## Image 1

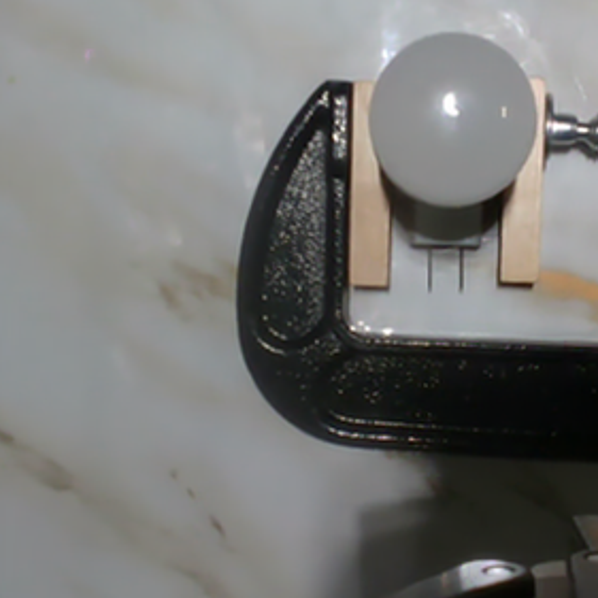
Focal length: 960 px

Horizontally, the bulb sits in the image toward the right.
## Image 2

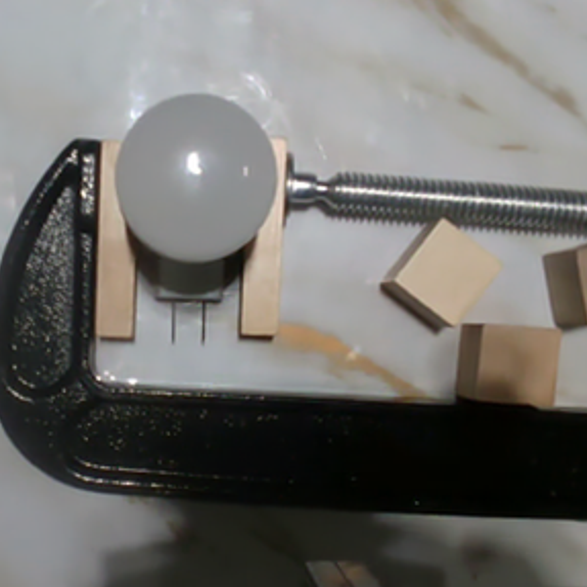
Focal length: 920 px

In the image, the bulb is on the left.
